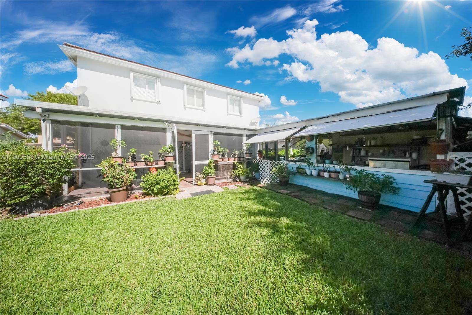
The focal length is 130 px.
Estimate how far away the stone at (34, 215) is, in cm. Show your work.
Opposite edges: (26, 215), (41, 214)
Actual size ≈ 30.8 cm
Size in the image = √((41 - 26)² + (215 - 214)²) = 15 px
Distance = focal length × actual size / size in the image = 130 × 30.8 / 15 = 266.9 cm
